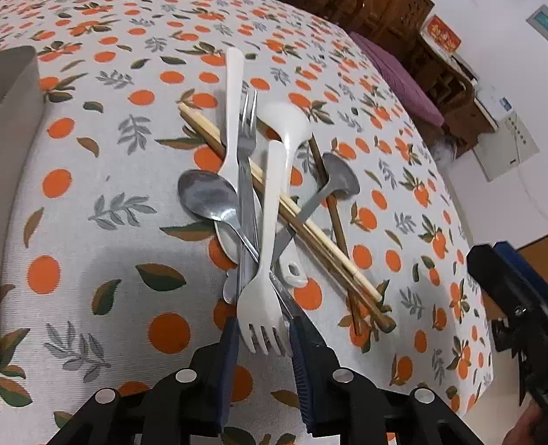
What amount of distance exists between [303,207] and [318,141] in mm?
85

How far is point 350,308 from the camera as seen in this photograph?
17.5cm

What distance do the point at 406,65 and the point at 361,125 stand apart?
1297 millimetres

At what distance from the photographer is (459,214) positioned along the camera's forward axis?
4.759 ft

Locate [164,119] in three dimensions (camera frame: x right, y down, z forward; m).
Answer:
(-0.079, -0.078, 0.177)

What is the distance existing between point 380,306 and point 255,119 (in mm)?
174

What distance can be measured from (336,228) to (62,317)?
18.7 centimetres

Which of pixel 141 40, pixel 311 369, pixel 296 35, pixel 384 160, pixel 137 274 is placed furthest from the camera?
pixel 296 35

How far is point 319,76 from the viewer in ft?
1.046

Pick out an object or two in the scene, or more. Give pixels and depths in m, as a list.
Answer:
- white plastic fork [265, 275]: 0.140 m
- metal spoon [206, 196]: 0.155 m
- white ladle [287, 131]: 0.202 m
- metal fork [248, 135]: 0.185 m
- metal ladle [338, 177]: 0.216 m
- tabletop [99, 266]: 0.117 m

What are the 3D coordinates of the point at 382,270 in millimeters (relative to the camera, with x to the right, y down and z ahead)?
(89, 37, 206)

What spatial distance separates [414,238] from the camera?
24.9 centimetres

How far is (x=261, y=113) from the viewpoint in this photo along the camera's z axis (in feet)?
0.678

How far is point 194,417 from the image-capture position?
0.057m

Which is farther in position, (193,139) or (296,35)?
(296,35)

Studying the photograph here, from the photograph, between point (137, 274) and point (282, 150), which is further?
point (282, 150)

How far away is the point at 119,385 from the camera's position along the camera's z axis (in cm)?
9.6

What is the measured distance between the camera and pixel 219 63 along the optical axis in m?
0.239
